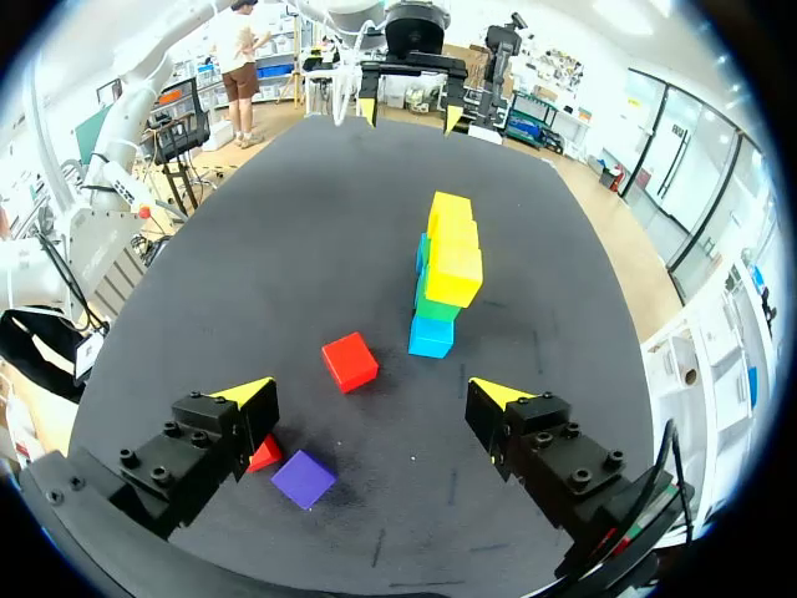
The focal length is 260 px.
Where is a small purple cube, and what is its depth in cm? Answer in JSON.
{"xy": [303, 480], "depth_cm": 12.3}
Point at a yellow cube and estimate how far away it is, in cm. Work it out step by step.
Pixel: (455, 264)
Endpoints: (452, 304), (459, 244)
Size in the image = √((459 − 452)² + (304 − 244)²) = 60 px
True size ≈ 4.0 cm
Depth = focal length × true size / size in the image = 260 × 4.0 / 60 = 17.3 cm
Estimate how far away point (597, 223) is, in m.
1.88
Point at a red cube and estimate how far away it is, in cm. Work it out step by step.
Pixel: (353, 366)
Endpoints: (331, 372), (368, 351)
Size in the image = √((368 − 331)² + (372 − 351)²) = 43 px
True size ≈ 3.0 cm
Depth = focal length × true size / size in the image = 260 × 3.0 / 43 = 18.1 cm
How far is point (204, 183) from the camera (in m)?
1.68
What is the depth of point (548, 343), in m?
0.23
